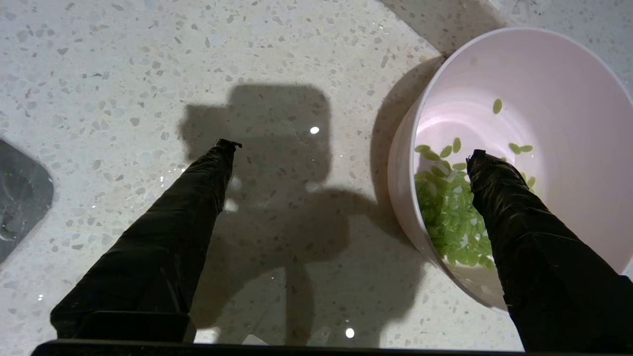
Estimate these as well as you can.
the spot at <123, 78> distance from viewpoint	14.4 centimetres
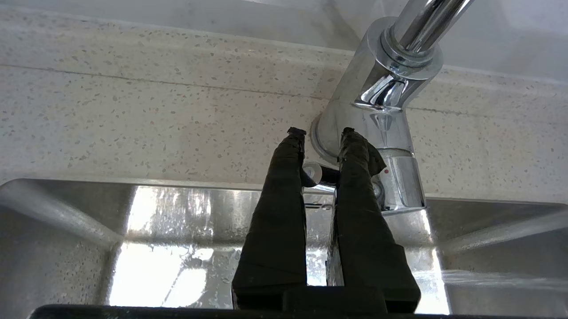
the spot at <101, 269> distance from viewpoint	29.8 centimetres
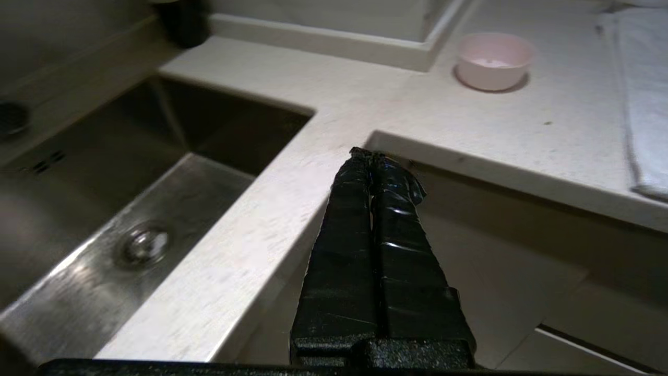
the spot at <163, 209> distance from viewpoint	70.0 centimetres
